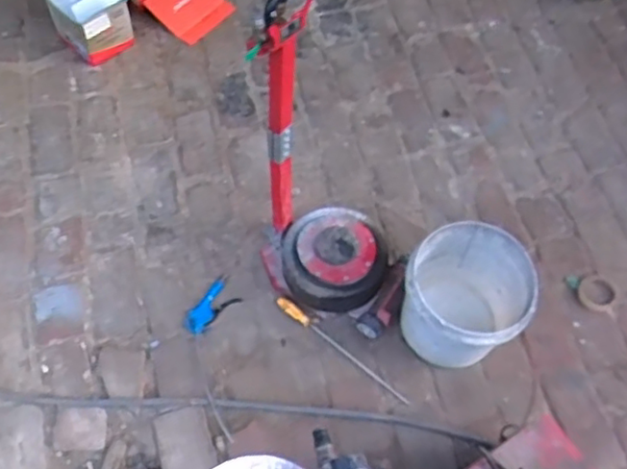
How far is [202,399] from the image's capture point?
56.89 inches

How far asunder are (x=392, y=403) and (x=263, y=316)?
0.352 meters

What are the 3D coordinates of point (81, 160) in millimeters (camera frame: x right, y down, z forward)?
(-612, -194, 1731)

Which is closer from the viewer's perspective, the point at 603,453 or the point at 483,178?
the point at 603,453

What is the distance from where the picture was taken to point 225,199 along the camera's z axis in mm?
1702

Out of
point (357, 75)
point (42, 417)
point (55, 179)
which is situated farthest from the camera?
point (357, 75)

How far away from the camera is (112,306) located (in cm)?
154.7

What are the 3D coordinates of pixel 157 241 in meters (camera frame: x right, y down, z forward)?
(-0.387, 0.018, 1.627)

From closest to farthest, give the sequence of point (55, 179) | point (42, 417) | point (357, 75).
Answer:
point (42, 417)
point (55, 179)
point (357, 75)

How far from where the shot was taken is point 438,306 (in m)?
1.649

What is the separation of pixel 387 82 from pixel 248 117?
16.82 inches

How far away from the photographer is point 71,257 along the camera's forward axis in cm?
159.4

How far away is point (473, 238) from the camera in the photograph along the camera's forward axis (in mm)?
1445

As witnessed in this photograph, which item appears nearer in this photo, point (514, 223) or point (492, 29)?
point (514, 223)

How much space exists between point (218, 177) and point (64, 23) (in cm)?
60.3

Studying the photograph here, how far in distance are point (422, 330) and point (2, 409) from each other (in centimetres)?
92.7

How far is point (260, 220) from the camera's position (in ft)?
5.480

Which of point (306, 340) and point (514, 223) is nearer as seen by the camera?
point (306, 340)

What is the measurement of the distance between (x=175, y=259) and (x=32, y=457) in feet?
1.750

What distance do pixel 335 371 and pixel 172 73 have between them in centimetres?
98.4

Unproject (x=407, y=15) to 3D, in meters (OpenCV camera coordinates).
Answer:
(0.294, -0.687, 2.061)

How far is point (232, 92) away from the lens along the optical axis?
1.858m

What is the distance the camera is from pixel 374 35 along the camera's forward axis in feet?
6.628
